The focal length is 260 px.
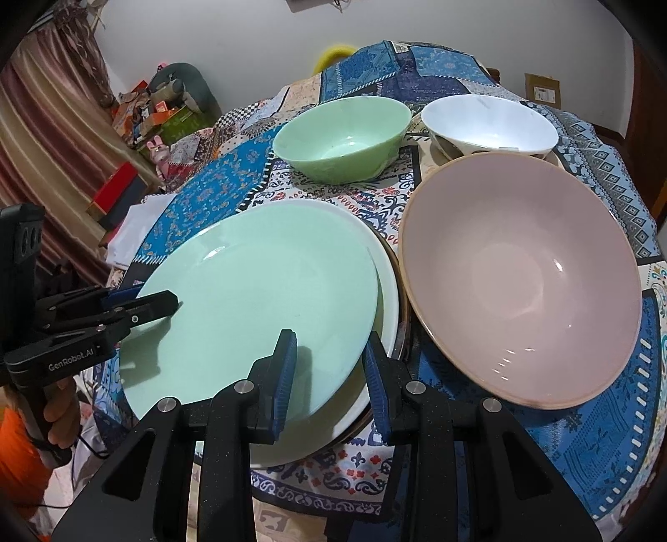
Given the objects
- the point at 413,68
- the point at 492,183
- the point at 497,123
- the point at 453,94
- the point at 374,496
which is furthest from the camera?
the point at 413,68

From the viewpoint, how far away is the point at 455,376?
0.393 feet

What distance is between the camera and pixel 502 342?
119mm

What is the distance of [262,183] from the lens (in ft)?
0.96

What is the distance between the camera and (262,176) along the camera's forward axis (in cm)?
30.0

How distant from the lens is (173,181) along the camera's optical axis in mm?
893

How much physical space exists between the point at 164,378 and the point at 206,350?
35 mm

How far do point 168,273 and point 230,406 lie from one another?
15.9 centimetres

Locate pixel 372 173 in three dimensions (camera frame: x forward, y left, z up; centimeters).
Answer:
(22.0, -4.3, 9.4)

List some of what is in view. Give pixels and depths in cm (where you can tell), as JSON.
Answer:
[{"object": "brown-rimmed plate", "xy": [402, 300]}, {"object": "pale green plate", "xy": [259, 300], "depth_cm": 15.6}, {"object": "white plate", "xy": [385, 267], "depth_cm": 14.4}, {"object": "patchwork blue cloth", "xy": [604, 417]}, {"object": "white dotted bowl", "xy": [487, 124], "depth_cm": 21.5}, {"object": "pink bowl", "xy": [520, 274], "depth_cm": 13.5}]

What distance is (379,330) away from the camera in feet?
0.42

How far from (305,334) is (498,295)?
0.12 meters

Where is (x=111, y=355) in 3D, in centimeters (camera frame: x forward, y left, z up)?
(10.5, 12.3, -4.5)

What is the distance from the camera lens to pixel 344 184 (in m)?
0.23

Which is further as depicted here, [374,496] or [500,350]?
[500,350]

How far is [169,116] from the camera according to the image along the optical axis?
116.5cm

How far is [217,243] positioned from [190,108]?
68.44 inches
